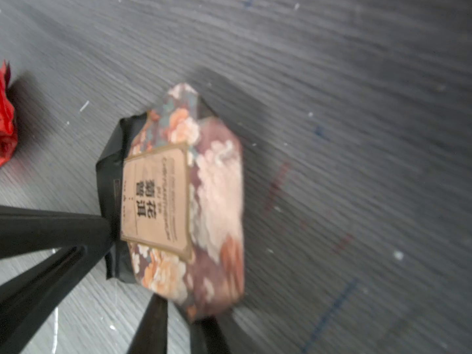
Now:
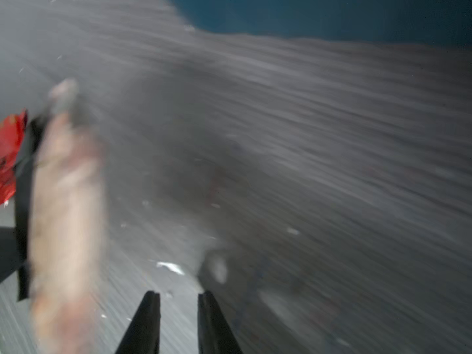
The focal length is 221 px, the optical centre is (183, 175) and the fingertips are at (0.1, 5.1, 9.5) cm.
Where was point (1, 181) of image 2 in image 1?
out of view
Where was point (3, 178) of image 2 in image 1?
out of view
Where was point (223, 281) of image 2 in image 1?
[285, 309]
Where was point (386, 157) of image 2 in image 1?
out of view
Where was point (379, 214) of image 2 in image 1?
out of view
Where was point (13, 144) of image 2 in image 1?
out of view
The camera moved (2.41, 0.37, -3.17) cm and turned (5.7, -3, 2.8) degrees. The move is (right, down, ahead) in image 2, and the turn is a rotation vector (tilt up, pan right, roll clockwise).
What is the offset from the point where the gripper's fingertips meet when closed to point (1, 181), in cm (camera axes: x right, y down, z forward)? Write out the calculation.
Same point in image 1: out of view, so can't triangulate
Estimated depth ≈ 18.9 cm
Right of the camera = (x - centre x) × depth / focal length = (1 - 183) × 18.9 / 221 = -15.6 cm
Down from the camera = (y - centre y) × depth / focal length = (181 - 175) × 18.9 / 221 = 0.5 cm
Offset = (right, down, depth) - fingertips = (-15.6, 0.5, 18.9) - (0.1, 5.1, 9.5) = (-15.7, -4.6, 9.4) cm
Between the fingers? no
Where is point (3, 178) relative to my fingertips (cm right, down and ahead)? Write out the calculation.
Same point in image 1: out of view, so can't triangulate
Estimated depth ≈ 18.6 cm
Right of the camera = (x - centre x) × depth / focal length = (3 - 183) × 18.6 / 221 = -15.1 cm
Down from the camera = (y - centre y) × depth / focal length = (178 - 175) × 18.6 / 221 = 0.3 cm
Offset = (right, down, depth) - fingertips = (-15.1, 0.3, 18.6) - (0.1, 5.1, 9.5) = (-15.2, -4.8, 9.1) cm
Between the fingers? no
